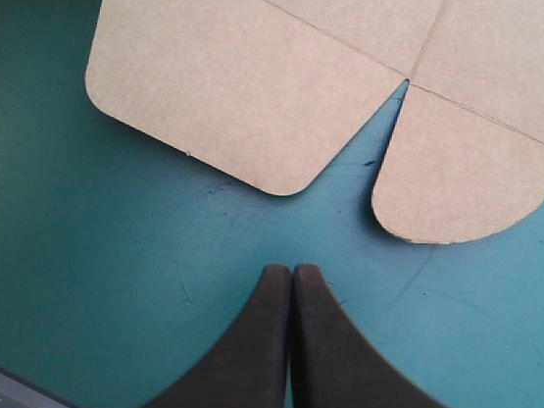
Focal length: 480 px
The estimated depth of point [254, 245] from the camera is 10.5 inches.
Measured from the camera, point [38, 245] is 10.5 inches away.
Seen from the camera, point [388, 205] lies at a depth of 10.0 inches.
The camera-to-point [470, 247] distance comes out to 10.5 inches.
